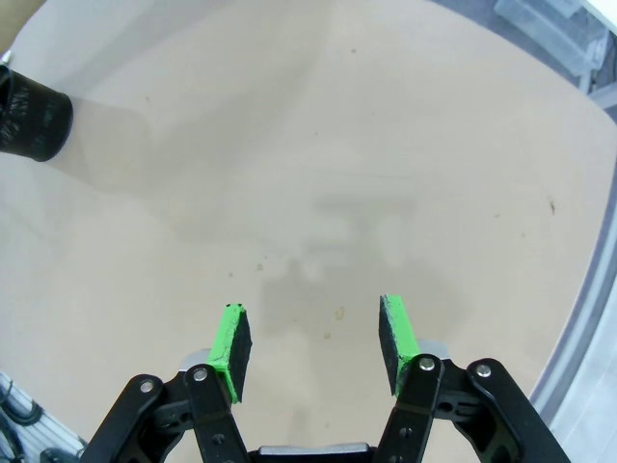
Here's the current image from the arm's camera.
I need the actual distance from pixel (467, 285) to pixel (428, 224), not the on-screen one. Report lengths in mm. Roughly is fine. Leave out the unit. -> 56
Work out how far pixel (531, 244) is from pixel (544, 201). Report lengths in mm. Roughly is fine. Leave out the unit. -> 38
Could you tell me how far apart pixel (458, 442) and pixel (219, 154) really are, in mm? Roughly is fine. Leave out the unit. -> 315
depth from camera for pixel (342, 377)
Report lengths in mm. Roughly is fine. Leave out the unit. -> 260
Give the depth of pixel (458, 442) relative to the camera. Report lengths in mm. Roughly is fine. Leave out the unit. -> 246
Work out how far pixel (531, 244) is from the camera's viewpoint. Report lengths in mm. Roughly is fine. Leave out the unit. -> 239
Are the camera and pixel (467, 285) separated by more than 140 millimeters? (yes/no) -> Yes
